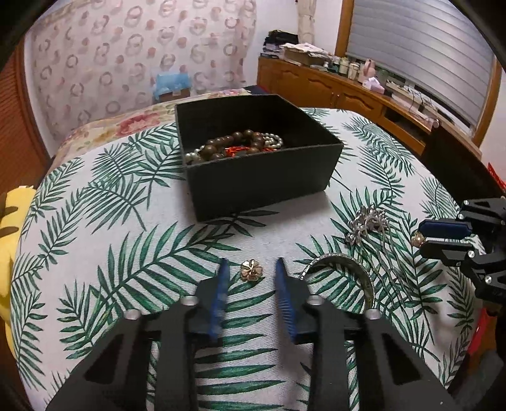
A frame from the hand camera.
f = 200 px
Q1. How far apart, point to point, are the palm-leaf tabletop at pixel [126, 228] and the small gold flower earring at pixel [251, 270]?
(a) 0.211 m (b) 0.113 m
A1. b

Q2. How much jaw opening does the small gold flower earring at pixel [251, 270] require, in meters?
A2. 0.016 m

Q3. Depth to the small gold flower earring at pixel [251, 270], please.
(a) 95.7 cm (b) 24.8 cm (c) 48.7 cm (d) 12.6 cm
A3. d

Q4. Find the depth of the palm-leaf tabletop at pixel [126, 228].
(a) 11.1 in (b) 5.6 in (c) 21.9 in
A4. b

